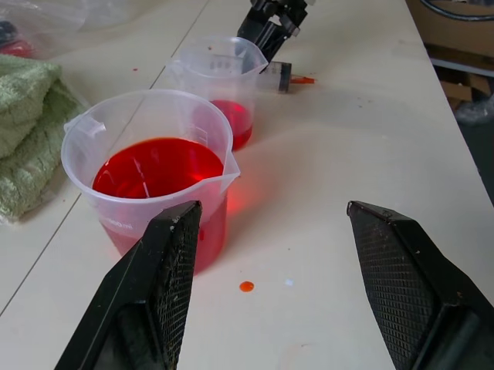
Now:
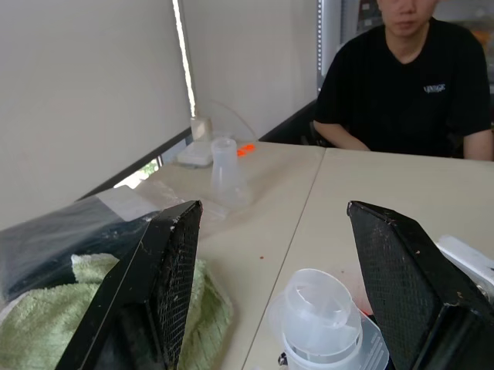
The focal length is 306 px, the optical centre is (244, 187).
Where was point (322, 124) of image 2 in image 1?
out of view
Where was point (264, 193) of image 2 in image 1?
[146, 12]
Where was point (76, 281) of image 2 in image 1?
out of view
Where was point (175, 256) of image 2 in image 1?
on the gripper
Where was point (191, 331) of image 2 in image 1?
[31, 128]
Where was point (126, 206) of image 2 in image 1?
out of view
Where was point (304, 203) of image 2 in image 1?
[193, 22]
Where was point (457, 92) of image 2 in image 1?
out of view
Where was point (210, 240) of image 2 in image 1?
[72, 54]
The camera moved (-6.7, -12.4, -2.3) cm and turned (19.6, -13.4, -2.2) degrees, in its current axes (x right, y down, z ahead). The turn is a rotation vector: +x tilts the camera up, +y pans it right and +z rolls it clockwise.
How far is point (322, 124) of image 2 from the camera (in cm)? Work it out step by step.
Same point in image 1: out of view, so can't triangulate
Estimated depth ≈ 107.4 cm
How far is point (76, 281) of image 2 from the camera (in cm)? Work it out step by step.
Same point in image 1: out of view, so can't triangulate
Estimated depth ≈ 39.7 cm
